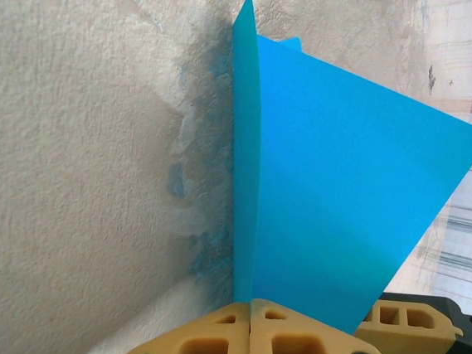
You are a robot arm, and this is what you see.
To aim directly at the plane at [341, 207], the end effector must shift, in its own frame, up.
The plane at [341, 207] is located 46 mm from the end effector's fingertips.
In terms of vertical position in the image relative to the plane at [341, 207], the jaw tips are further down.
